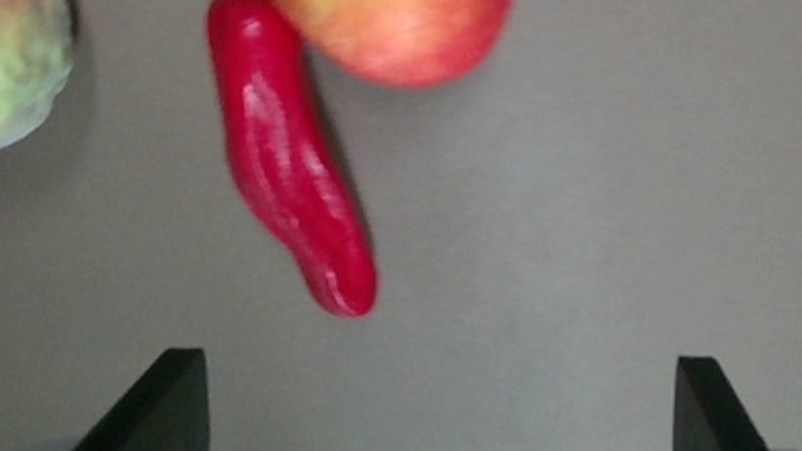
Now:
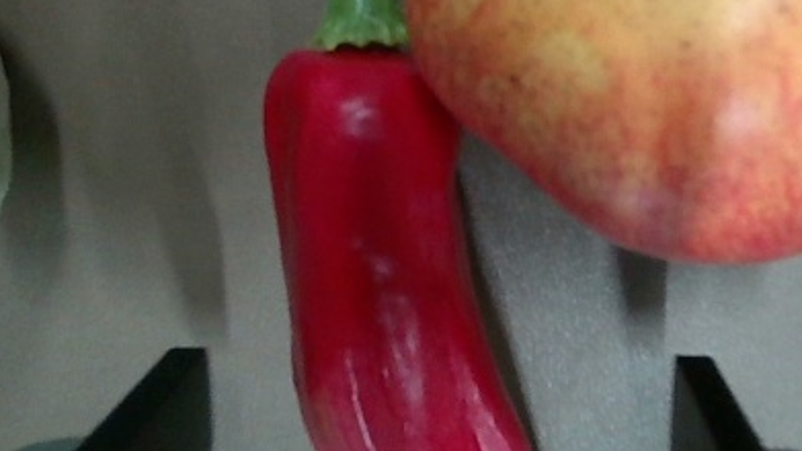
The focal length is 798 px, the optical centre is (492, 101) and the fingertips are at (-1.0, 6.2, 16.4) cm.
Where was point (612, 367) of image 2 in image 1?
[385, 135]
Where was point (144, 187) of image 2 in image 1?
[145, 62]
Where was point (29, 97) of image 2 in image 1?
[81, 17]
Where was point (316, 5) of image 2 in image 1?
out of view
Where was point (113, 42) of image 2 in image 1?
out of view
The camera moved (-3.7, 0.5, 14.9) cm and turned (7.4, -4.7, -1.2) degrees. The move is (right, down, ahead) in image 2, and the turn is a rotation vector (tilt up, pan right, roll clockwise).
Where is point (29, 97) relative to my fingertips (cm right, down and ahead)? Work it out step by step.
Same point in image 1: (81, 17)
Lens distortion: small
Without the rotation = (81, 17) rotated by (-7.4, 4.7, 1.2) degrees = (163, 114)
Shift in x = 163 - 29 = 134 px
Pixels from centre = 163 - 492 = -329 px
Depth = (focal length * move right - pixels from centre * move ahead) / shift = (798 * (-3.7) - (-329) * 14.9) / 134 = (-2952.6 - (-4902.1)) / 134 = 1949.5 / 134 = 14.5 cm
Right of the camera = (x - centre x) * depth / focal length = (29 - 492) * 14.5 / 798 = -8.4 cm
Down from the camera = (y - centre y) * depth / focal length = (97 - 101) * 14.5 / 798 = -0.1 cm
From the fingertips = (right, down, depth) - fingertips = (-8.4, -0.1, 14.5) - (-1.0, 6.2, 16.4) = (-7.4, -6.3, -1.9) cm
Between the fingers? no
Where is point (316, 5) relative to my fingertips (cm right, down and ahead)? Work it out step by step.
Same point in image 1: out of view, so can't triangulate
Estimated depth ≈ 14.9 cm
Right of the camera = (x - centre x) * depth / focal length = (316 - 492) * 14.9 / 798 = -3.3 cm
Down from the camera = (y - centre y) * depth / focal length = (5 - 101) * 14.9 / 798 = -1.8 cm
From the fingertips = (right, down, depth) - fingertips = (-3.3, -1.8, 14.9) - (-1.0, 6.2, 16.4) = (-2.3, -8.0, -1.5) cm
Between the fingers? no
